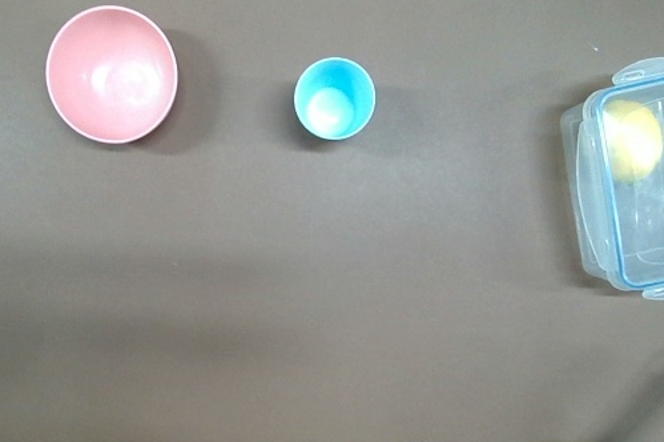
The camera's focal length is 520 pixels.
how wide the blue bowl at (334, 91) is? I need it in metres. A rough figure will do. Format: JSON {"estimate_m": 0.08}
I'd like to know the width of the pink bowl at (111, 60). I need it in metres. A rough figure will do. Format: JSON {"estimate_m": 0.13}
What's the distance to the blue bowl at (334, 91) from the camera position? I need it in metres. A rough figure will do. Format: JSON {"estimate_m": 0.55}
